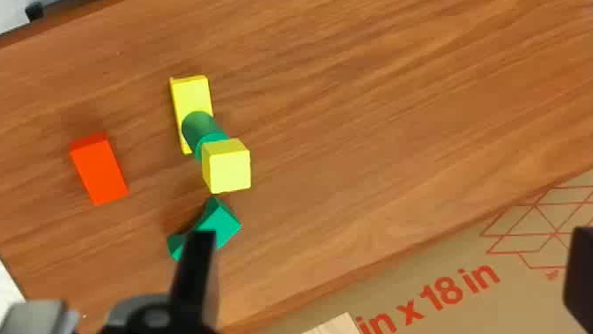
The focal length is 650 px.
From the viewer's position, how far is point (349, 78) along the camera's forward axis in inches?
23.27

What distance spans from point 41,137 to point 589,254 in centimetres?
46.2

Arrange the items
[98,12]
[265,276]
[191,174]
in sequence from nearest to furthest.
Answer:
[98,12], [191,174], [265,276]

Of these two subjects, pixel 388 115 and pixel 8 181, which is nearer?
pixel 8 181

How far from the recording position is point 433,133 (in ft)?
2.107

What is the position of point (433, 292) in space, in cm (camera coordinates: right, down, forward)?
(13.6, 12.4, 63.9)

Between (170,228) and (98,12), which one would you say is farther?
(170,228)

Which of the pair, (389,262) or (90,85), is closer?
(90,85)

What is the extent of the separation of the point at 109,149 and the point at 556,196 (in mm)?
472

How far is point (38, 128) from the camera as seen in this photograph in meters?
0.517

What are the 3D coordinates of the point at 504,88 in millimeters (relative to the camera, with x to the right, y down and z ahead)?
(207, -78, 648)

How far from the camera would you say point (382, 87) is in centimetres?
60.5

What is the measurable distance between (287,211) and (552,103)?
29.9 cm

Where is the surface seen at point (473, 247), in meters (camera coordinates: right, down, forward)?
(0.184, 0.084, 0.674)

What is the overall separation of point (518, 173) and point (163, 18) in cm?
40.5

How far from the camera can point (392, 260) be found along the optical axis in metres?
0.686

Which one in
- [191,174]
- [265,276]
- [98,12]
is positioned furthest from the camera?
[265,276]

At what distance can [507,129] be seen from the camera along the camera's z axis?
669 mm

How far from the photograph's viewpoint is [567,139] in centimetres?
69.9

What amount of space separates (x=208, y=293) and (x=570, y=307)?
0.093 m

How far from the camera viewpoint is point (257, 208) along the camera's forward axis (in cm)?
61.0

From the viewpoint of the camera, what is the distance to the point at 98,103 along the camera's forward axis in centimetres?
52.5

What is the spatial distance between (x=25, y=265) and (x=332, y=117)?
30.2cm
